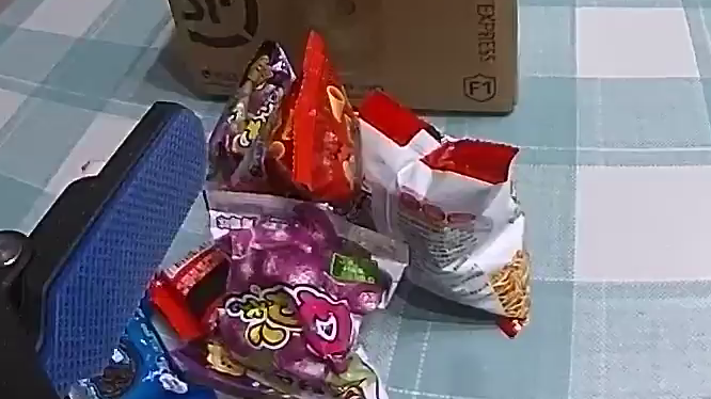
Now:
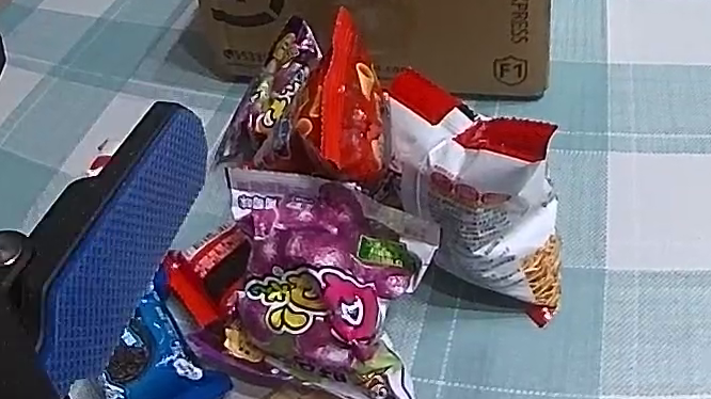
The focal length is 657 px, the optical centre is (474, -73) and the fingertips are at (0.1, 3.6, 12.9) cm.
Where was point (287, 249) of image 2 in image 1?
[264, 268]
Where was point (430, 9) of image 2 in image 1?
[399, 30]
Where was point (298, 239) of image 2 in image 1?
[273, 258]
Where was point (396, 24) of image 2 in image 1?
[366, 44]
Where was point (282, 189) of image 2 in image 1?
[257, 209]
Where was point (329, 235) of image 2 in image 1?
[303, 254]
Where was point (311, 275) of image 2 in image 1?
[286, 293]
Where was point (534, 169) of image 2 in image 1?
[498, 189]
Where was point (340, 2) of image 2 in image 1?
[311, 25]
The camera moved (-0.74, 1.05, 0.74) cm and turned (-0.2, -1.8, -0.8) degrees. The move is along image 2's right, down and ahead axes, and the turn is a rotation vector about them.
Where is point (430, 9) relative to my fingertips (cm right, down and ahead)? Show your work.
Match in image 1: (399, 30)
Lens distortion: small
Without the rotation = (399, 30) rotated by (0.2, 1.8, 0.8) degrees = (418, 26)
Parallax in y = 26 - 9 = 17 px
Pixels from centre = 26 - (-73) = 99 px
Depth = (focal length × move down - pixels from centre × move ahead) / parallax = (657 × 1.05 - 99 × 0.74) / 17 = (689.85 - 73.26) / 17 = 616.59 / 17 = 36.3 cm
Right of the camera = (x - centre x) × depth / focal length = (430 - 474) × 36.3 / 657 = -2.4 cm
Down from the camera = (y - centre y) × depth / focal length = (9 - (-73)) × 36.3 / 657 = 4.5 cm
Offset = (right, down, depth) - fingertips = (-2.4, 4.5, 36.3) - (0.1, 3.6, 12.9) = (-2.5, 0.9, 23.4) cm
Between the fingers? no
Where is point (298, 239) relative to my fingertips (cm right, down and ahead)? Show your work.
Match in image 1: (273, 258)
Lens distortion: too large to triangulate
Depth ≈ 23.7 cm
Right of the camera ≈ -7.1 cm
Down from the camera ≈ 12.6 cm
Offset = (right, down, depth) - fingertips = (-7.1, 12.6, 23.7) - (0.1, 3.6, 12.9) = (-7.2, 9.0, 10.8) cm
Between the fingers? no
